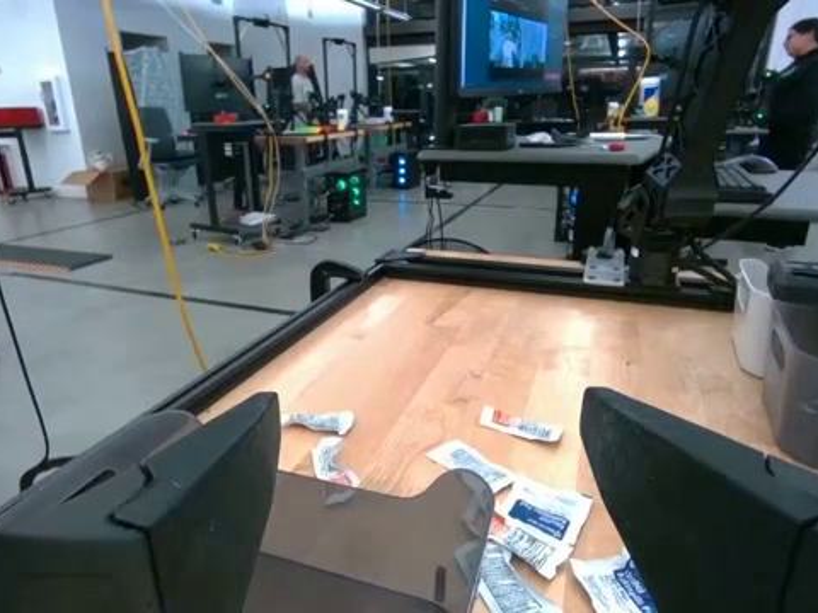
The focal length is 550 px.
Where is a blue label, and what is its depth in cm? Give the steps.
Location: (544, 520)
Endpoints: (513, 506), (566, 530)
Size in pixels = sqrt((566 - 513)^2 + (530 - 506)^2) = 58 px
Actual size ≈ 3.3 cm
Distance from the camera = focal length * actual size / size in pixels = 550 * 3.3 / 58 = 31.3 cm
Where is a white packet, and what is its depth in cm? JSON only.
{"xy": [532, 431], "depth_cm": 42.4}
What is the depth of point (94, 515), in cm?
6.1
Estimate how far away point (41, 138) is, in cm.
537.3
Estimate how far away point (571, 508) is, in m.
0.341
